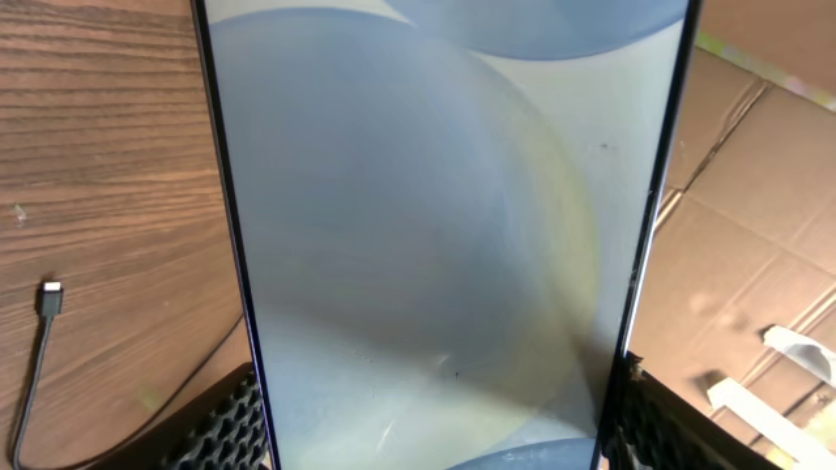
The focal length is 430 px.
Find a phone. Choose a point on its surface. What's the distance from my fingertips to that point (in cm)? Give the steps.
Where the fingertips would meet: pixel (415, 386), depth ≈ 9.5 cm
Phone: pixel (446, 129), depth ≈ 6.9 cm
Forward = object depth - fingertip depth = 6.9 - 9.5 = -2.6 cm
Right of the fingertips ≈ 0.5 cm
Down from the fingertips ≈ -5.1 cm
Straight-line distance = sqrt(forward^2 + right^2 + down^2) = sqrt((-2.6)^2 + 0.5^2 + (-5.1)^2) = 5.7 cm
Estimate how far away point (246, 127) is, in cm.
7.0
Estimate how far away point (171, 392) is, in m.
0.491
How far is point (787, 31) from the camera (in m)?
0.556
